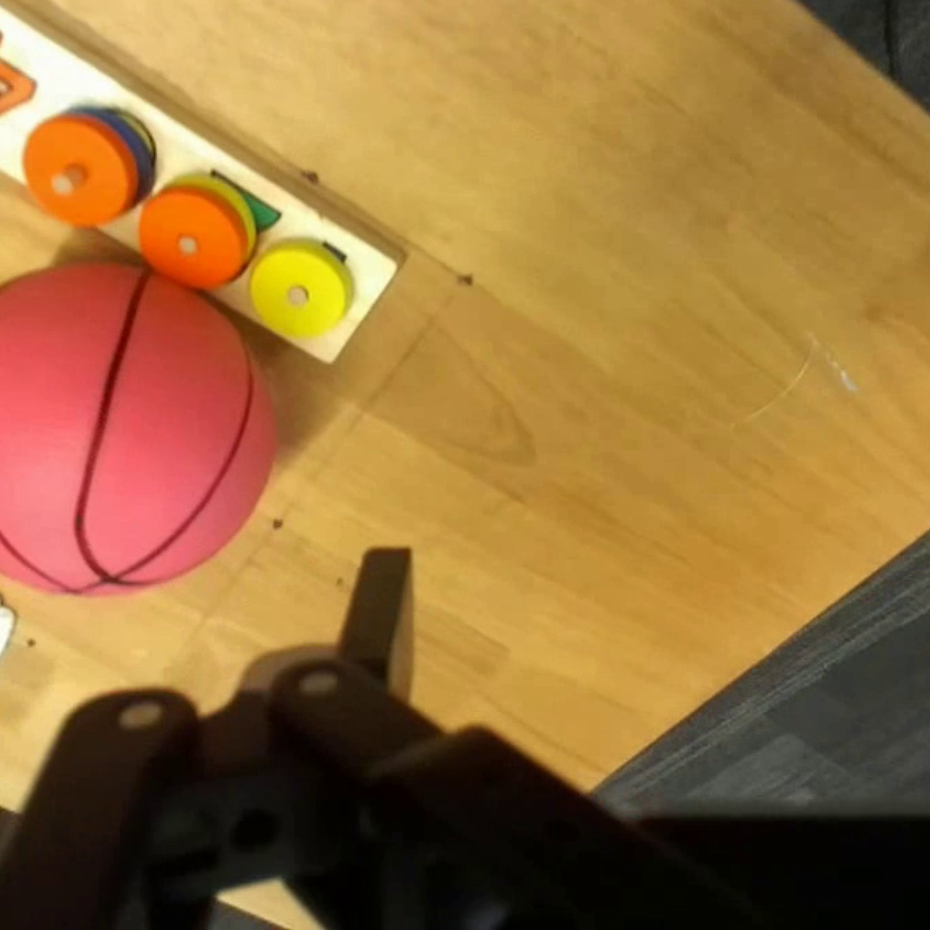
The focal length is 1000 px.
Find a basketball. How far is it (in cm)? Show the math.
Location: (93, 410)
Edge pixels: (37, 271), (142, 586)
Apparent span = sqrt((142 - 37)^2 + (586 - 271)^2) = 332 px
Physical span ≈ 10.8 cm
Depth = focal length * physical span / apparent span = 1000 * 10.8 / 332 = 32.5 cm
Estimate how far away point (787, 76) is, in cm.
33.2
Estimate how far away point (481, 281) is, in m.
0.382
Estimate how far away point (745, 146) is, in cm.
34.5
